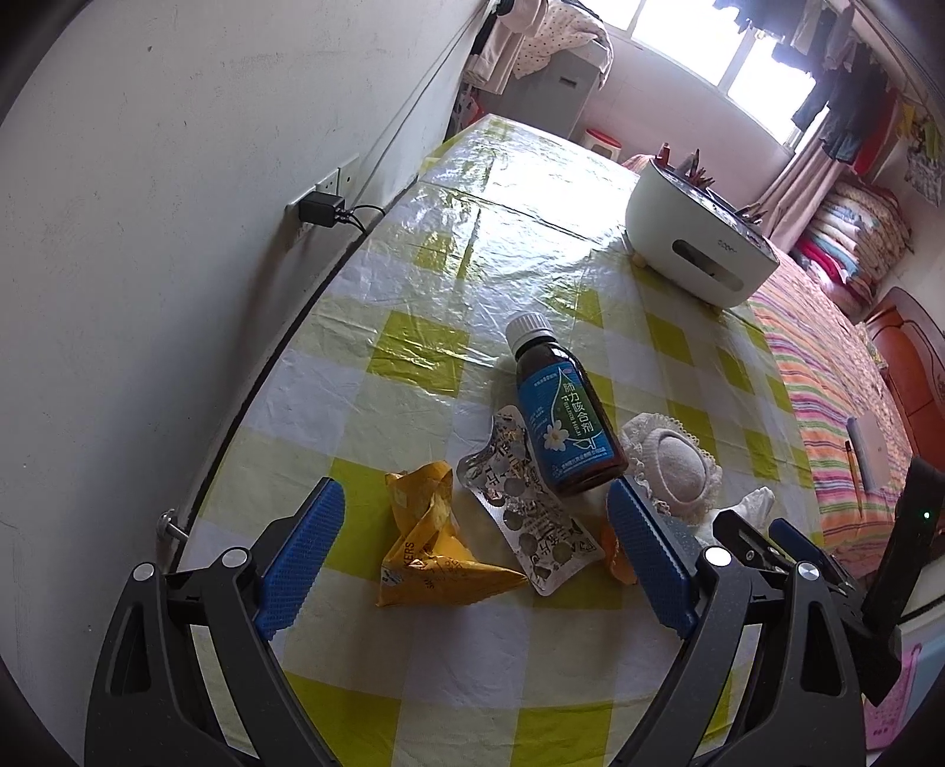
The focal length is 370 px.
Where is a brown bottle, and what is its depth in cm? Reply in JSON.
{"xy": [579, 454], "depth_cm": 17.3}
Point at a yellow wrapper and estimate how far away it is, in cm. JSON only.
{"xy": [428, 568], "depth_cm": 11.6}
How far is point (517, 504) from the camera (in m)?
0.182
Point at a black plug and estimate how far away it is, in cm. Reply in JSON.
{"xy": [319, 209], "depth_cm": 48.4}
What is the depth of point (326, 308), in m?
0.225
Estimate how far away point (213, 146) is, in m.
0.240
